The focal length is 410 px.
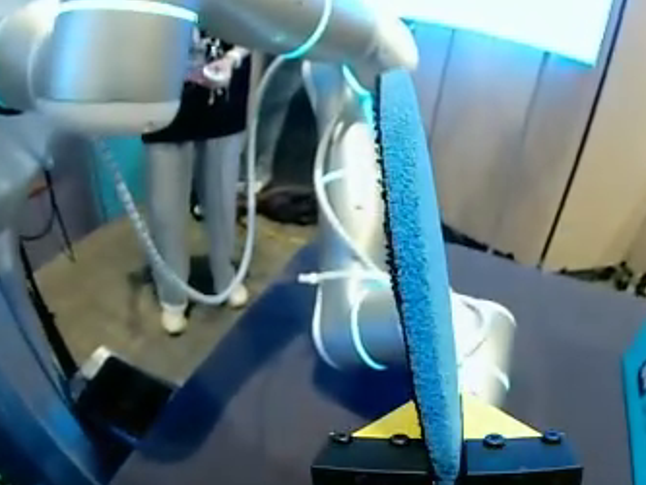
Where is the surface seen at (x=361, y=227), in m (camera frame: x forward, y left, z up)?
(0.504, -0.048, 0.018)

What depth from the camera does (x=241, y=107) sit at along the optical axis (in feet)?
4.713

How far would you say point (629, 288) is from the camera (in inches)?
75.41

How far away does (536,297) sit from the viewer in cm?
71.6

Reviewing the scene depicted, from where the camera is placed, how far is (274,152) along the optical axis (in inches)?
102.29

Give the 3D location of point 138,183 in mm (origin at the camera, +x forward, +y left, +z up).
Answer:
(2465, 1230, 368)

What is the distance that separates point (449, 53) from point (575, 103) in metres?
0.696

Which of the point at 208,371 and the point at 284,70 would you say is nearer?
the point at 208,371

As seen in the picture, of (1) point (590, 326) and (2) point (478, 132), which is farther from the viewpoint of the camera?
(2) point (478, 132)

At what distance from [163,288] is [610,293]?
1586 mm

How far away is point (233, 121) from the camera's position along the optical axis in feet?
4.674

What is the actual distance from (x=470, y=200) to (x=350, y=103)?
64.61 inches

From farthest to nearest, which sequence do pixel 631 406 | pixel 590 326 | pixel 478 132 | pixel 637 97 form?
pixel 478 132
pixel 637 97
pixel 590 326
pixel 631 406

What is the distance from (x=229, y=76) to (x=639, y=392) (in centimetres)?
143.5

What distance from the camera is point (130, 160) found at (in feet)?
7.677

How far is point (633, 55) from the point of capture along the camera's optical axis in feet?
4.004

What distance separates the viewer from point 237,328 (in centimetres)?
64.6

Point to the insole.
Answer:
[410, 253]
